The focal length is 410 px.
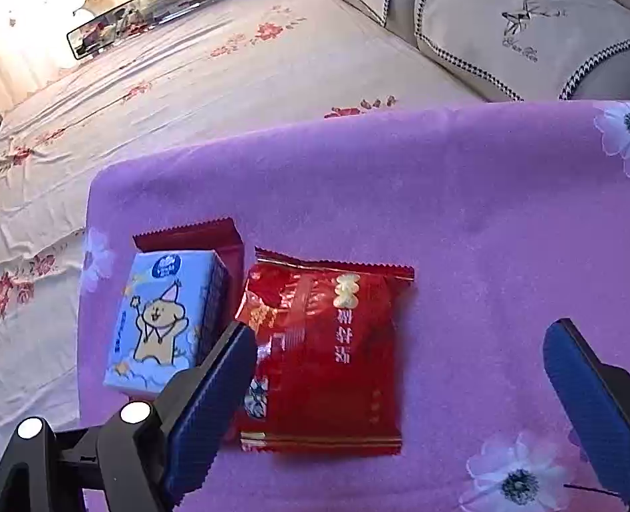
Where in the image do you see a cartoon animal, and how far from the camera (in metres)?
(169,319), 0.188 metres

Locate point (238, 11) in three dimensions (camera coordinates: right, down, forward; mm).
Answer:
(-415, -1134, 1683)

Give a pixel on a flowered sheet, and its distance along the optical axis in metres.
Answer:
(186, 75), 1.405 metres

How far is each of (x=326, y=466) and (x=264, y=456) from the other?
2.9 cm

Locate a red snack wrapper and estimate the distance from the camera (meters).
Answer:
[326,355], 0.167 meters

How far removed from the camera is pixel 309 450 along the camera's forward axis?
160 millimetres

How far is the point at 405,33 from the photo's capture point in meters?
1.190

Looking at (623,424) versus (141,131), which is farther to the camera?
(141,131)

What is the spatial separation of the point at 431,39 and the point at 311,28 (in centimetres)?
58.0

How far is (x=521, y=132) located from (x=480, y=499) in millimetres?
213

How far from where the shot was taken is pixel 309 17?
1.488 m

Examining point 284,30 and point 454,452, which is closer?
point 454,452

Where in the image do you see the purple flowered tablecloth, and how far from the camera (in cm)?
(533, 235), 20.8 cm

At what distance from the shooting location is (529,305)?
18.9 cm

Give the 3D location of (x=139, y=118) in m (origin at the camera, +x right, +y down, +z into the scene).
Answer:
(-0.636, -0.458, 1.301)

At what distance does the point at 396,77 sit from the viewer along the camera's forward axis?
1.156 metres

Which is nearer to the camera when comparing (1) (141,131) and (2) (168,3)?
(1) (141,131)

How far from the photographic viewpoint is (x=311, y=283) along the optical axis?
193 mm

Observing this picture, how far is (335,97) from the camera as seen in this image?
1148 millimetres

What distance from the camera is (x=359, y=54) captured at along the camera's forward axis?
1.260 meters

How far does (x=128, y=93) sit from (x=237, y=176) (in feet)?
4.911
